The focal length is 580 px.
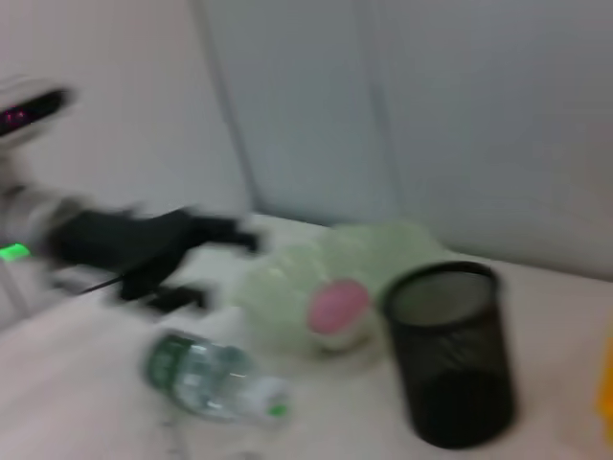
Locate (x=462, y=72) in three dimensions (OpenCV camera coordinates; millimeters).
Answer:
(141, -151, 552)

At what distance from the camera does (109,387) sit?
0.602 metres

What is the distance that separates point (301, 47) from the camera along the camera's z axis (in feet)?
2.405

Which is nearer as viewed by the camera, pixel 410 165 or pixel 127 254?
pixel 127 254

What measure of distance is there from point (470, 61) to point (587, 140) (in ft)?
0.418

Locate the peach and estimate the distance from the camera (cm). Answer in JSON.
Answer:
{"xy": [337, 306], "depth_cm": 52.1}

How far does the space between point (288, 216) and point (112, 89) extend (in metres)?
0.332

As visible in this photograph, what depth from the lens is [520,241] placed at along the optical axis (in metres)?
0.591

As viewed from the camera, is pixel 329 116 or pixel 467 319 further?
pixel 329 116

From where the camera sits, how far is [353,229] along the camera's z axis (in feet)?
2.195

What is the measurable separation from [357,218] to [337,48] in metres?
0.235

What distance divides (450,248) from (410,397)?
308 mm

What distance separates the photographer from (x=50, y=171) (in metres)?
0.843

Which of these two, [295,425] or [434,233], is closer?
[295,425]

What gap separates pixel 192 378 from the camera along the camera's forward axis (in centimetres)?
49.0

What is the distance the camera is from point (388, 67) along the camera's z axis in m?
0.627

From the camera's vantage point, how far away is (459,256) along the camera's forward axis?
0.651 m

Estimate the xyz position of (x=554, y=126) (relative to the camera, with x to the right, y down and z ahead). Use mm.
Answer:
(207, -91, 503)
